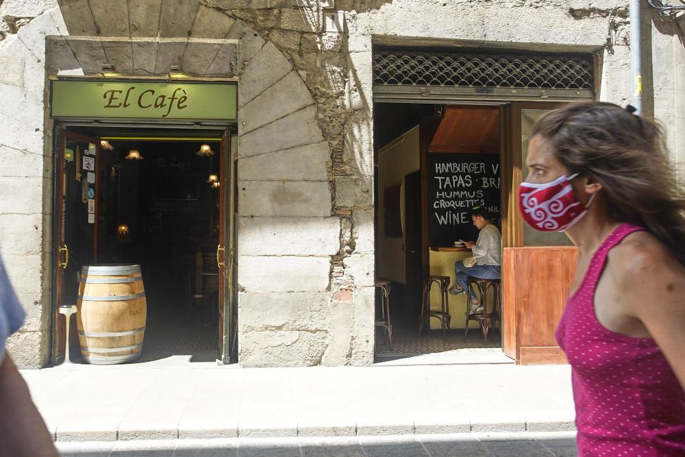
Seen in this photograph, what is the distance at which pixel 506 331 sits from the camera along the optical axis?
7.20 metres

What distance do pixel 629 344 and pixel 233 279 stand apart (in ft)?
19.4

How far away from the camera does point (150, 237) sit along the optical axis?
13.7 m

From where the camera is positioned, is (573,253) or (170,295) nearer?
(573,253)

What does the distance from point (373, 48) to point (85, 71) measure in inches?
128

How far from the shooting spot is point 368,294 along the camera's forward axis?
21.7ft

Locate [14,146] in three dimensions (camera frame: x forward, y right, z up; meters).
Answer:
(6.27, -3.47, 0.87)

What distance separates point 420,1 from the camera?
6.79 metres

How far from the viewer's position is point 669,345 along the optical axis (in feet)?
3.95

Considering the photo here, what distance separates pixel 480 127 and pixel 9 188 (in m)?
6.10

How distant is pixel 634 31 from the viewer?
6809 millimetres

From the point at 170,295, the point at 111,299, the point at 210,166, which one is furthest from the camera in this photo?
the point at 210,166

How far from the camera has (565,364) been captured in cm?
686

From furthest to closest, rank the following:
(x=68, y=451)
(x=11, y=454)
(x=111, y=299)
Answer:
(x=111, y=299), (x=68, y=451), (x=11, y=454)

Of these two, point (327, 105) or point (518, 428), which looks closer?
point (518, 428)

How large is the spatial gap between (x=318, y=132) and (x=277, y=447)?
11.6ft

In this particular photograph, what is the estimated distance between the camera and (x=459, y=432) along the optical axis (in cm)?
469

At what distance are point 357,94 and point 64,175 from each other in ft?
11.2

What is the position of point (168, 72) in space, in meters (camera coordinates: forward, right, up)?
(6.59, -1.94, 1.73)

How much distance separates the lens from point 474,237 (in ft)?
29.8

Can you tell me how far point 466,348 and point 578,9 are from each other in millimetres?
4364

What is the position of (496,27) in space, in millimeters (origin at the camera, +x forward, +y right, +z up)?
(6887, 1785, 2337)

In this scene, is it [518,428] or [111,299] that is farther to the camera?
[111,299]
